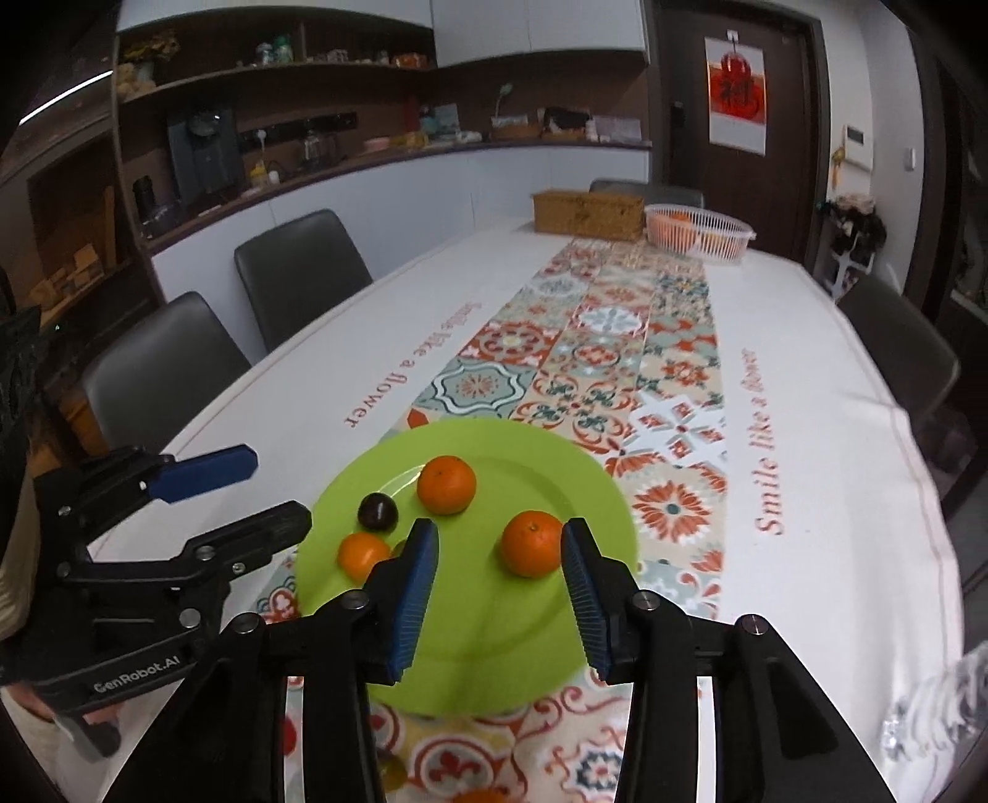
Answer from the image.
Q: Am I right that the orange at (447, 483) is wider than 90 mm?
A: No
Q: What's the depth to the green plate? Roughly is fine.
A: 187 mm
Q: If I'm looking through this camera, how far away is the dark fruit at (378, 511)? Roughly is fine.
A: 239 mm
Q: which one closer to camera, the wooden box at (605, 215) or the orange at (447, 483)?
A: The orange
